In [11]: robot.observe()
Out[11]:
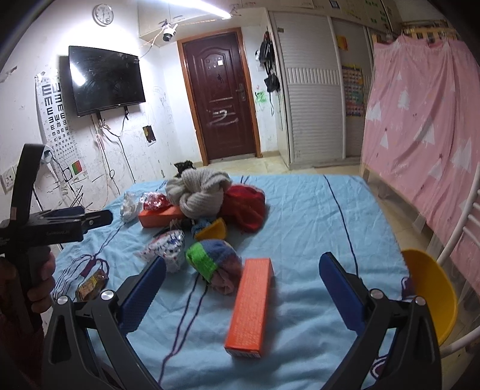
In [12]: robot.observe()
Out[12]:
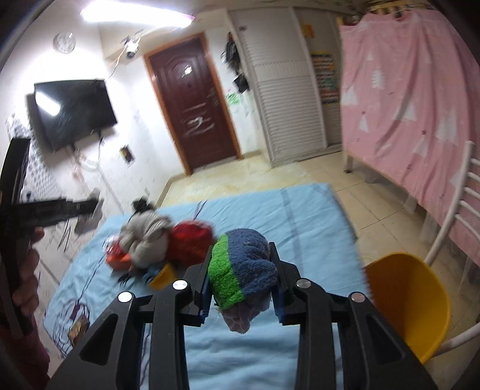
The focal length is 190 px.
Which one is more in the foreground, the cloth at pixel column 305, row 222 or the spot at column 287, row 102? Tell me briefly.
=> The cloth at pixel column 305, row 222 is closer.
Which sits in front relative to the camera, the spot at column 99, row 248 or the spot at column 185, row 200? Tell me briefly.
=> The closer one is the spot at column 99, row 248.
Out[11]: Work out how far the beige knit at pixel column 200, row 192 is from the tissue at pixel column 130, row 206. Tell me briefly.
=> roughly 17.7 centimeters
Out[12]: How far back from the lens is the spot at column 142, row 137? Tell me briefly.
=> The spot at column 142, row 137 sits about 207.7 centimeters away.
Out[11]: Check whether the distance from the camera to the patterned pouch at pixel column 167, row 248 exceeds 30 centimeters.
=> No
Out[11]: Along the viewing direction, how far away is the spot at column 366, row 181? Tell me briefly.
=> About 164.5 centimeters from the camera.
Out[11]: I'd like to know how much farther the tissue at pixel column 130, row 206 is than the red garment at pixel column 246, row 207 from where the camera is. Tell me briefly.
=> Roughly 5.8 centimeters farther from the camera.
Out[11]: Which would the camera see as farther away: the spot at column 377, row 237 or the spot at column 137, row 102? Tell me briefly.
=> The spot at column 137, row 102 is further.
